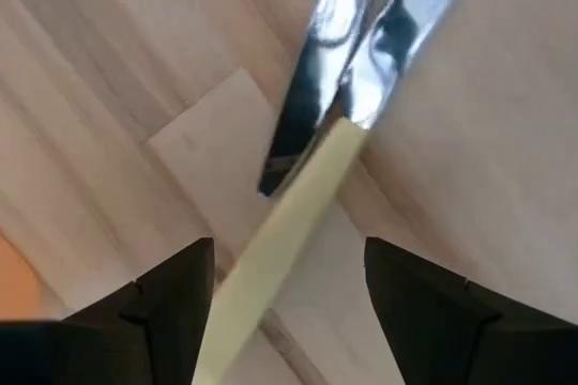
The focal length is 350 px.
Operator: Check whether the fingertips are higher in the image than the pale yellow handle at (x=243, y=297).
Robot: yes
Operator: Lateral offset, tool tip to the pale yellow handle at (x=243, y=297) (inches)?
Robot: left by 0.6 in
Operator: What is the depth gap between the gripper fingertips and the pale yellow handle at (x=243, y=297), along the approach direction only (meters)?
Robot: 0.008 m
